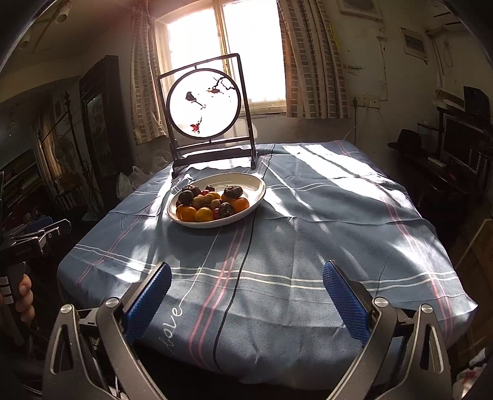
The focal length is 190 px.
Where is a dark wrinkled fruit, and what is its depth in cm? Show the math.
Position in the image: (231, 192)
Endpoints: (223, 192), (242, 192)
Apparent size = 242 - 223 = 19 px
True size ≈ 4.3 cm
Depth = focal length × true size / apparent size = 190 × 4.3 / 19 = 43.0 cm
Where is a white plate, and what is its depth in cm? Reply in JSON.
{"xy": [252, 185], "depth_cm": 52.2}
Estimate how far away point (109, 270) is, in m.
0.311
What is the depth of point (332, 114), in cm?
102.2
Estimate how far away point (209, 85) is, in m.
0.612
